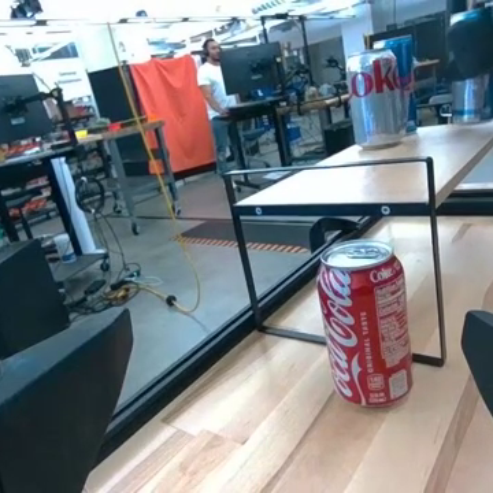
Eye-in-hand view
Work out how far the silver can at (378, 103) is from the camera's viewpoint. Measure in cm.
57.2 centimetres from the camera.

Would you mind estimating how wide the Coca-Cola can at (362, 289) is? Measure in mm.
The Coca-Cola can at (362, 289): about 60 millimetres.

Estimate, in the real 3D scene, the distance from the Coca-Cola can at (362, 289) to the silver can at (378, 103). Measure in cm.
Straight line: 35.1 centimetres.

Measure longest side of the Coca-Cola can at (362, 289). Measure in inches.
That's around 5.0 inches.

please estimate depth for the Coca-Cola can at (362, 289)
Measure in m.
I'd say 0.309 metres.

